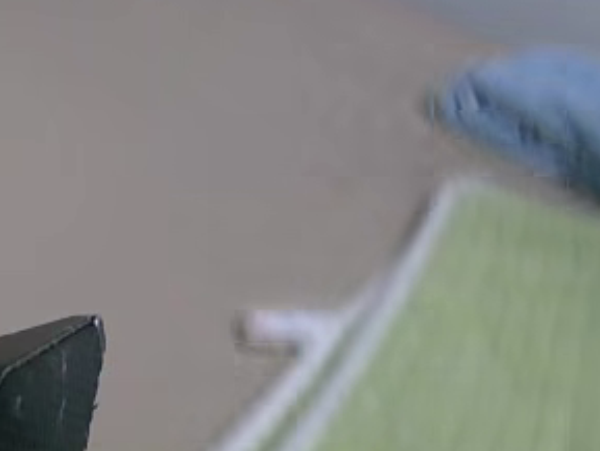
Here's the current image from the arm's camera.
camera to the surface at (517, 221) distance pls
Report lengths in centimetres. approximately 43.0 cm
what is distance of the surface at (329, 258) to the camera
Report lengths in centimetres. approximately 34.3 cm
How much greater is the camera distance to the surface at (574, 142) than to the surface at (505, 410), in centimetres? approximately 22.8 cm
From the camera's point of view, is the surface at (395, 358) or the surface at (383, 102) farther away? the surface at (383, 102)
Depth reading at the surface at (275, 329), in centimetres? approximately 28.7 cm
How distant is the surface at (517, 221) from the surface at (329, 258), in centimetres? approximately 13.5 cm
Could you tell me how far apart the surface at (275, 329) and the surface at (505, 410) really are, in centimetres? approximately 8.7 cm
